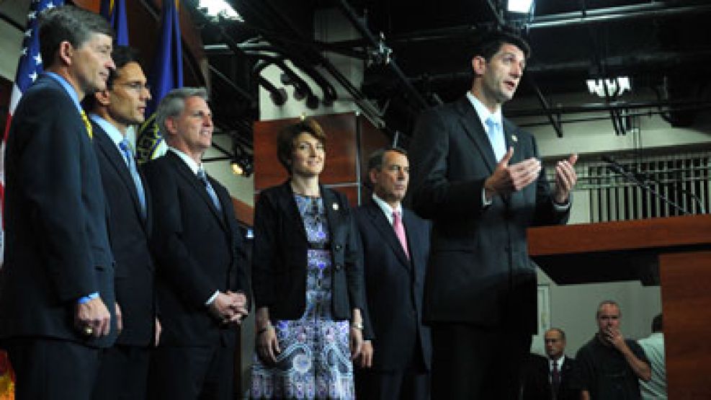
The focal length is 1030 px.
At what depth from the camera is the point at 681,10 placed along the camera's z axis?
904 cm

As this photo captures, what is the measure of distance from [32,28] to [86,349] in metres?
1.84

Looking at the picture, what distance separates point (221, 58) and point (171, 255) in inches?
328

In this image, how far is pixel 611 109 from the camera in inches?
456

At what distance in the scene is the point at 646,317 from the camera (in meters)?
12.7

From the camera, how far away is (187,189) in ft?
12.1

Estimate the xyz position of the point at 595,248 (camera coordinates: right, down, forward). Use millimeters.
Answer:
(596, 120, 2570)

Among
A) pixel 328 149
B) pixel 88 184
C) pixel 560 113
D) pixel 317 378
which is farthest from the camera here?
pixel 560 113

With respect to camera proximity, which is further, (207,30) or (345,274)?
(207,30)

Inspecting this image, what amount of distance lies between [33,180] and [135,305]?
712 mm

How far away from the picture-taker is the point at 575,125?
43.7ft

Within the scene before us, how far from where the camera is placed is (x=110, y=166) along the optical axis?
3.06m

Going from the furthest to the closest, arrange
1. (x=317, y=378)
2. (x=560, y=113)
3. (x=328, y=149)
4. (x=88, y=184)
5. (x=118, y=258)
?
(x=560, y=113) > (x=328, y=149) > (x=317, y=378) > (x=118, y=258) > (x=88, y=184)

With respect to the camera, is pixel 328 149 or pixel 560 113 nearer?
pixel 328 149

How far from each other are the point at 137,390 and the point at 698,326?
1.60 m

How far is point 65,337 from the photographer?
7.65ft

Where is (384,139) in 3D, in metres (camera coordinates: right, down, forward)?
(0.30, -0.63, 10.73)

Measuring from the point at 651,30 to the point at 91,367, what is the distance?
9.38 meters

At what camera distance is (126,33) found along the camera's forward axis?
454cm

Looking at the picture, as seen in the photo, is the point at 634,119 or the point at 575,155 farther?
the point at 634,119

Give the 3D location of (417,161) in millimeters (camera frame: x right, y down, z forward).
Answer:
(178, -112, 2967)

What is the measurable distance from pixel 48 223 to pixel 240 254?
1.49m

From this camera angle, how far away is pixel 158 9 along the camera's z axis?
18.2ft
